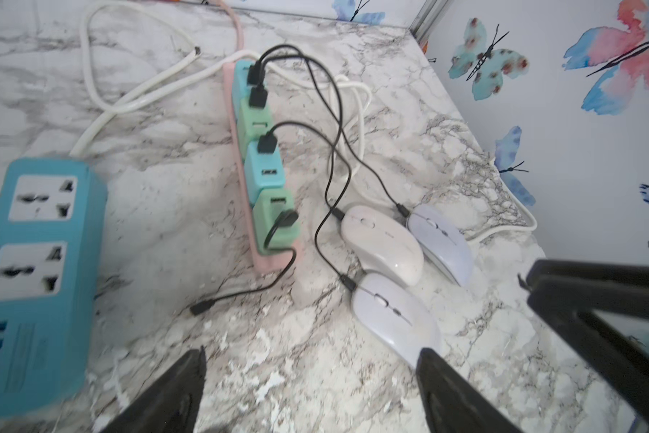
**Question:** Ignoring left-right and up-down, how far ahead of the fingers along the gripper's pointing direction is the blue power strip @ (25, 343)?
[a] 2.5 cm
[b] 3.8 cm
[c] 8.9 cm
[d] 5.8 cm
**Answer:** [b]

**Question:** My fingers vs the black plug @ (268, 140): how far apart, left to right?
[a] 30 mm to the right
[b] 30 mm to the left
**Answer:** [b]

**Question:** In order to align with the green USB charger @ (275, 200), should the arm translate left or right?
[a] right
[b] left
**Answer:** [b]

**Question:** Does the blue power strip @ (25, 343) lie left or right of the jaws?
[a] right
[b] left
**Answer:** [b]

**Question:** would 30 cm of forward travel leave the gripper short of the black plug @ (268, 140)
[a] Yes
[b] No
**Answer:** [b]

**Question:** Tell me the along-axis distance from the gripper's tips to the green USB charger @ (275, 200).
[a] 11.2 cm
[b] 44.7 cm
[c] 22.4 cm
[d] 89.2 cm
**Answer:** [a]

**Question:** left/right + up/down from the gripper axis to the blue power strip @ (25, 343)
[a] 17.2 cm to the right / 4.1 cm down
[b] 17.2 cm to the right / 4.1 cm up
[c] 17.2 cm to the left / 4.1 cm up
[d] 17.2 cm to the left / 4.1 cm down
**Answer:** [d]

